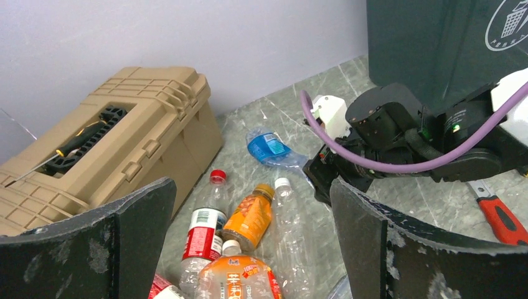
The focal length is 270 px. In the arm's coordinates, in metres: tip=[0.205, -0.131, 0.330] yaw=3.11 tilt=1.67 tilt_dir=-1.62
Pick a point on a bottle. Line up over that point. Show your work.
Bottle: pixel (202, 251)
Going straight down, the gripper lands at: (285, 267)
Gap right in the picture: about -0.148 m
Gap up in the picture: about 0.090 m
Picture right, in the arm's axes = (cos(yaw), sin(yaw)) = (cos(3.11), sin(3.11)) = (-1.000, 0.032)
Picture up, in the arm's axes = (-sin(yaw), cos(yaw)) = (-0.032, -1.000)
Move = gap right * picture right + gap up * picture up = -0.148 * (-1.000, 0.032) + 0.090 * (-0.032, -1.000) = (0.145, -0.095) m
New position = tip + move = (0.205, -0.131) + (0.145, -0.095) = (0.350, -0.226) m
Length of the move = sqrt(0.145^2 + (-0.095)^2) = 0.173 m
Lined up before the move (within 0.02 m)? 0.173 >= 0.02, so no
